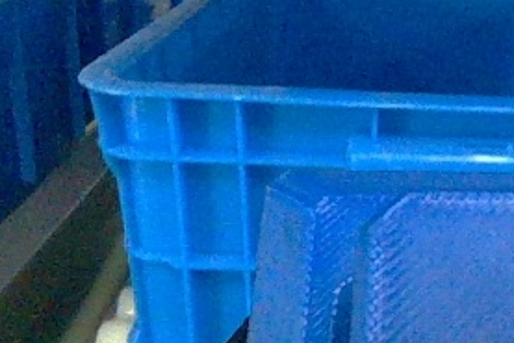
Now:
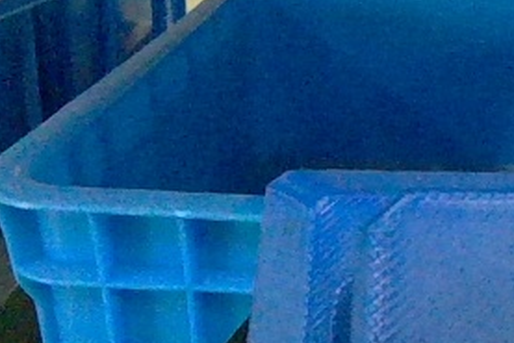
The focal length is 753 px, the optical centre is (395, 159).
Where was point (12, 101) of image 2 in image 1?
[55, 59]
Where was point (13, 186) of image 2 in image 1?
[105, 80]
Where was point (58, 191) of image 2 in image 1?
[139, 85]
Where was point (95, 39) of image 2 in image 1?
[123, 9]
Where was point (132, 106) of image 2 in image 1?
[180, 43]
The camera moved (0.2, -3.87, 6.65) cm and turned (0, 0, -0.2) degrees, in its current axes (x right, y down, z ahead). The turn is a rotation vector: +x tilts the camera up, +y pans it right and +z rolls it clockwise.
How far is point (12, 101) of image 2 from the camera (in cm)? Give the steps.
In image 1: (55, 59)
Lens distortion: small
Without the rotation = (55, 59) rotated by (0, 0, 0.2) degrees = (55, 58)
Parallax in x = 55 − 12 = 43 px
Pixels from centre = 55 − 395 = -340 px
Depth = (focal length × move right − pixels from centre × move ahead) ÷ parallax = (753 × 0.2 − (-340) × 6.65) ÷ 43 = (150.6 − (-2261)) ÷ 43 = 2411.6 ÷ 43 = 56.1 cm
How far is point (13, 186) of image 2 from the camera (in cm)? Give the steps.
In image 1: (105, 80)
Lens distortion: small
Without the rotation = (105, 80) rotated by (0, 0, 0.2) degrees = (105, 79)
Parallax in y = 79 − 186 = -107 px
Pixels from centre = 79 − 159 = -80 px
Depth = (focal length × move down − pixels from centre × move ahead) ÷ parallax = (753 × (-3.87) − (-80) × 6.65) ÷ (-107) = (-2914.11 − (-532)) ÷ (-107) = -2382.11 ÷ (-107) = 22.3 cm
